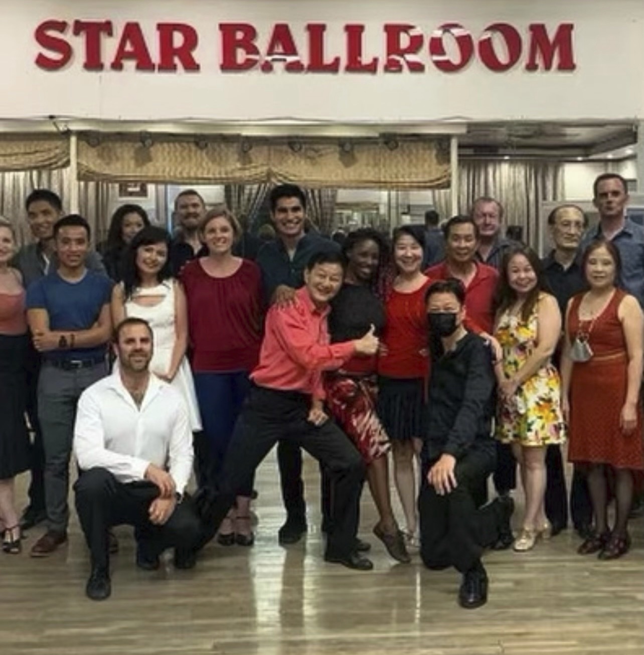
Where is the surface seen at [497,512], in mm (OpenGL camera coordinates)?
(735, -773, -3961)

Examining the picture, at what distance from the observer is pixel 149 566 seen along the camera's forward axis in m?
4.08

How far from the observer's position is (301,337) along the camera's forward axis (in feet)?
12.7

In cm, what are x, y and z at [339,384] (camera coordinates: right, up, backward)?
(7, -25, -405)

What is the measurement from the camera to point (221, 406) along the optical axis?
14.0 feet

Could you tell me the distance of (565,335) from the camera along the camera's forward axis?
166 inches

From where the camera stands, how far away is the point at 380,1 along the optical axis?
625 cm

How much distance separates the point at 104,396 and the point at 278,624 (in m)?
1.15

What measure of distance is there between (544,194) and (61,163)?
6.89 metres

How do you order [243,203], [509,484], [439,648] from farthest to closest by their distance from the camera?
[243,203] > [509,484] > [439,648]

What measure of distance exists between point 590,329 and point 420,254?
80 centimetres

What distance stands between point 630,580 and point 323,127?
365 cm

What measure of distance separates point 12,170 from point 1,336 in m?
2.56

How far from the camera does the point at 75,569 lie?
4.10 metres

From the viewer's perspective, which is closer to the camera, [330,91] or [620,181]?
[620,181]

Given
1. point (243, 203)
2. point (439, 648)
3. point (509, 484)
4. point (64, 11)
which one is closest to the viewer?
point (439, 648)

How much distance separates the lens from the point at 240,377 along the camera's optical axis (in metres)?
4.28

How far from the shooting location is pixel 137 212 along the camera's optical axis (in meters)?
4.82

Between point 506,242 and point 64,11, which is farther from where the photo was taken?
point 64,11

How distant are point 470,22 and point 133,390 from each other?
377 centimetres

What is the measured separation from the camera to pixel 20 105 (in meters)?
6.13

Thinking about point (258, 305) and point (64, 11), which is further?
point (64, 11)

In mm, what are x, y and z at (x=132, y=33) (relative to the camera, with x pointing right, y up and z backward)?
(-1234, 1909, -6156)
